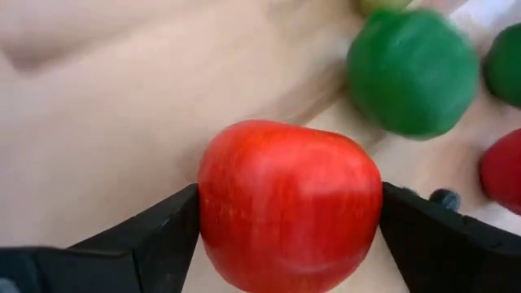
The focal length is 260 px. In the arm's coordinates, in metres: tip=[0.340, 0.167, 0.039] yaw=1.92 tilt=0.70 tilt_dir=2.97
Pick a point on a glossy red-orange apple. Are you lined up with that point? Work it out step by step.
Glossy red-orange apple: pixel (290, 207)
Going straight down, the gripper lands at: (287, 192)
Error right in the picture: about -0.014 m
Error up in the picture: about -0.006 m
Picture right, in the arm's axes = (cos(yaw), sin(yaw)) = (cos(1.92), sin(1.92)) = (-0.342, 0.940)
Picture up, in the arm's axes = (-sin(yaw), cos(yaw)) = (-0.940, -0.342)
Move = error right * picture right + error up * picture up = -0.014 * (-0.342, 0.940) + (-0.006) * (-0.940, -0.342) = (0.010, -0.011) m
Goal = tip + move = (0.340, 0.167) + (0.010, -0.011) = (0.350, 0.156) m
Length of the move = sqrt(0.010^2 + (-0.011)^2) = 0.015 m
Lined up (within 0.02 m)? 0.015 < 0.02, so yes
